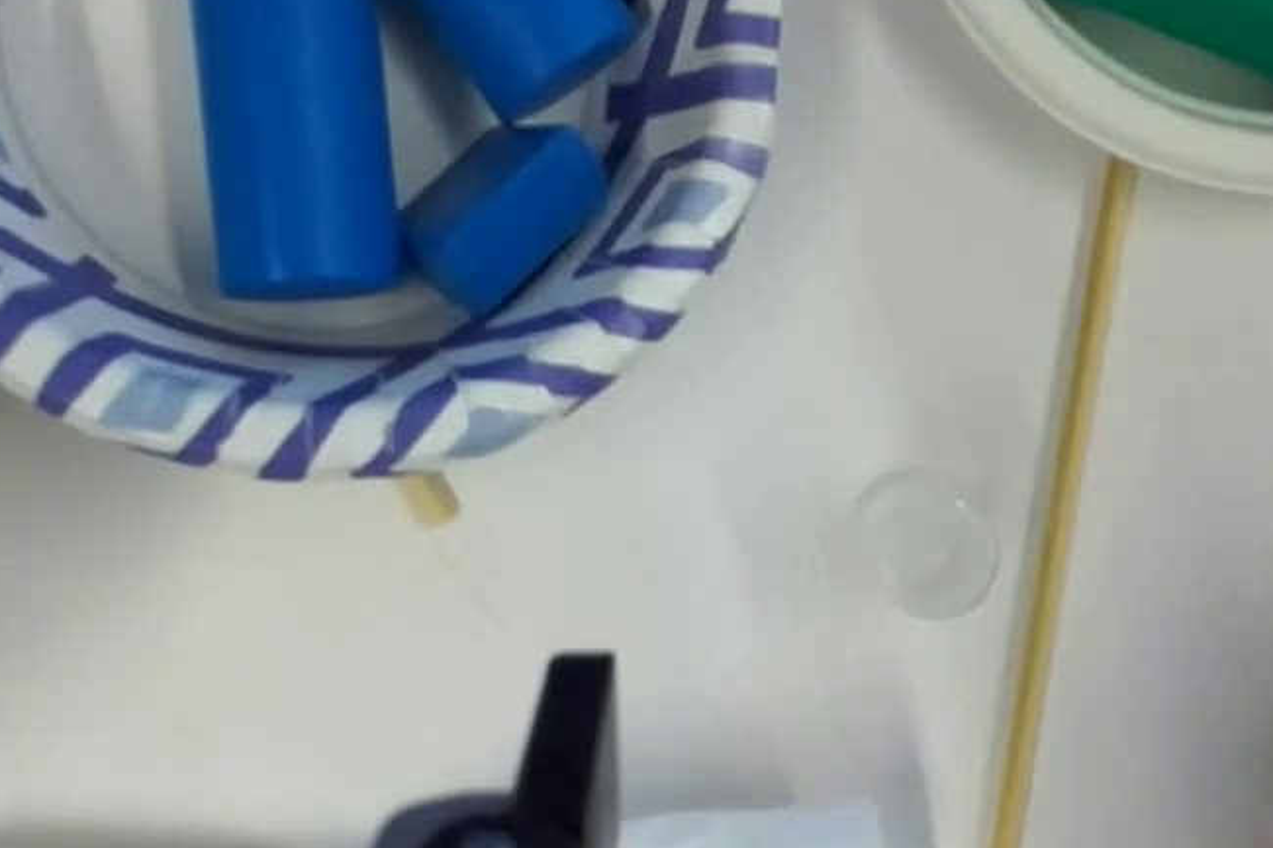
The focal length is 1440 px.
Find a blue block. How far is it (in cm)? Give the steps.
Location: (516, 198)
Edges: (430, 281), (580, 135)
Span in pixels = √((580 - 430)² + (281 - 135)²) = 209 px
Actual span ≈ 3.4 cm
Distance from the camera = focal length × actual span / span in pixels = 1440 × 3.4 / 209 = 23.4 cm
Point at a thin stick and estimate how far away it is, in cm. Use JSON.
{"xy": [1107, 232], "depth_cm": 27.5}
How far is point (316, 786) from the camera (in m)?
0.285
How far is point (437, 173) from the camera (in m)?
0.255
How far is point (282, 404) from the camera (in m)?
0.215
